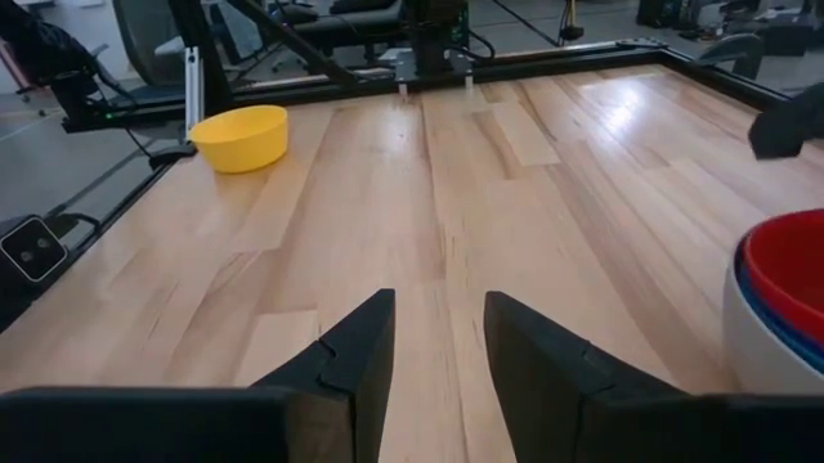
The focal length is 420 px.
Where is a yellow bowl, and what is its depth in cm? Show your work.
Location: (241, 152)
Endpoints: (199, 151), (288, 128)
Span in pixels = √((288 − 199)² + (151 − 128)²) = 92 px
Physical span ≈ 10.7 cm
Distance from the camera = focal length × physical span / span in pixels = 420 × 10.7 / 92 = 48.8 cm
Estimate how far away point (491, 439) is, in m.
0.207
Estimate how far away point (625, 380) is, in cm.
6.2
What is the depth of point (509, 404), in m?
0.088
